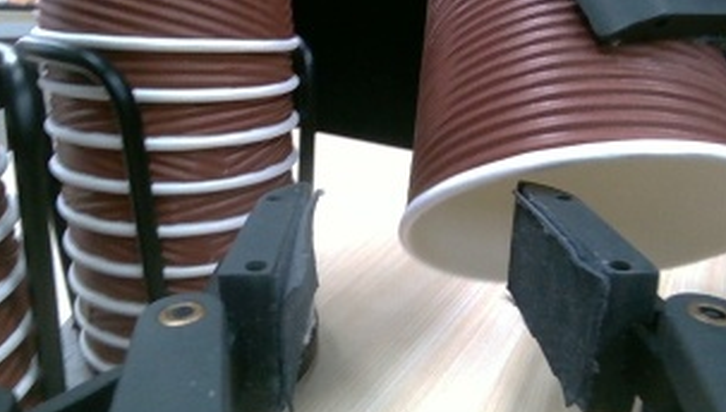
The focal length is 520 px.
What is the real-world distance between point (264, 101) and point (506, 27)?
84mm

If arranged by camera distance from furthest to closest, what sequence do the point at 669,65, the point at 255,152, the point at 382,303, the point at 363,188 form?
1. the point at 363,188
2. the point at 382,303
3. the point at 255,152
4. the point at 669,65

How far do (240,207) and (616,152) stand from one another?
118 millimetres

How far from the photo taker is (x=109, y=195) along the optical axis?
163mm

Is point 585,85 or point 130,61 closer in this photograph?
point 585,85

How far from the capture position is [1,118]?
5.41 inches

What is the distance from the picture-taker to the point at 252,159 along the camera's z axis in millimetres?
174

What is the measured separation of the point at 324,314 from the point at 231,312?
0.184 metres

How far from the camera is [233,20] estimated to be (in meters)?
0.158

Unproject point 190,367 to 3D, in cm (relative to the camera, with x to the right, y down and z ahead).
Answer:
(-2.1, 2.0, 6.3)

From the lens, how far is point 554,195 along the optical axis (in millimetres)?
105

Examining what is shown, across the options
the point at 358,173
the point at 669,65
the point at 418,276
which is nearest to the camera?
the point at 669,65

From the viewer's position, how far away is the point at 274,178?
186 mm

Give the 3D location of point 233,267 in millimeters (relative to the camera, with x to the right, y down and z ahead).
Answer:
(-19, 9, 77)

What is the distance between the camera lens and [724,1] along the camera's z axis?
10.3 centimetres

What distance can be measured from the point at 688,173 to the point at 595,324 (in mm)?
57

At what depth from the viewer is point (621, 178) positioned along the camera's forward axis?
110mm

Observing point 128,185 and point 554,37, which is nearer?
point 554,37

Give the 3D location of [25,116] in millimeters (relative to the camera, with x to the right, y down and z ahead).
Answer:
(-79, -21, 120)

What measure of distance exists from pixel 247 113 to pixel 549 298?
0.116 metres

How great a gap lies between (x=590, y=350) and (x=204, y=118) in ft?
0.415

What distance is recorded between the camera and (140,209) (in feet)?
0.506

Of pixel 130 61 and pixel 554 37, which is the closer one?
pixel 554 37
